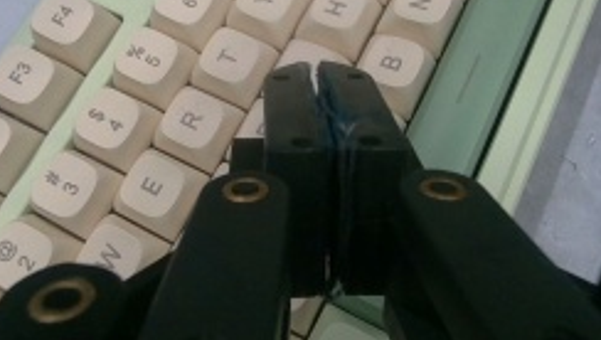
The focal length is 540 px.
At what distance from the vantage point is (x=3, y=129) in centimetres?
13.0

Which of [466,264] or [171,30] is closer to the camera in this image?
[466,264]

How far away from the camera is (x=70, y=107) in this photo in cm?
13.9

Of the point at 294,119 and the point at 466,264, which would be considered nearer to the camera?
the point at 466,264

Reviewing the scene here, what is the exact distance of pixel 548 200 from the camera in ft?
0.466

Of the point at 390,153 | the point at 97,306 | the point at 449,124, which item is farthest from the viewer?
the point at 449,124

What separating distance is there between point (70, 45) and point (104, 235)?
5.1 centimetres

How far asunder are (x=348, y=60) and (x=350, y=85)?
3.5 cm

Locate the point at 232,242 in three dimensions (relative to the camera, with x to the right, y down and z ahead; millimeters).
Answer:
(-9, 9, 68)

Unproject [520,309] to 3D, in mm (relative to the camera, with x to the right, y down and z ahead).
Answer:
(23, 15, 58)

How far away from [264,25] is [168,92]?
0.098ft

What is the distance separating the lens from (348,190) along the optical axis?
0.085 metres

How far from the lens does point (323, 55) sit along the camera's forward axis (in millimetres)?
132

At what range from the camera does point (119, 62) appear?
5.25 inches

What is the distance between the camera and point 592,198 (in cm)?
14.1

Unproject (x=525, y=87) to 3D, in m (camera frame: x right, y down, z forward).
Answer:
(0.055, -0.020, 0.131)

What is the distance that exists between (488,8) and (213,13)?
0.230 ft

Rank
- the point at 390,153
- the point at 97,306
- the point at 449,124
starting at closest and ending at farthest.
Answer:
the point at 97,306 → the point at 390,153 → the point at 449,124

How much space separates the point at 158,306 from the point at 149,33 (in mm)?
95

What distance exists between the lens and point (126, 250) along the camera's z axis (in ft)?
0.400

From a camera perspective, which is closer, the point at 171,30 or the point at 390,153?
the point at 390,153

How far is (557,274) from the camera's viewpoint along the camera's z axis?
0.063 meters

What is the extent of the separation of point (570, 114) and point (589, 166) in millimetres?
15
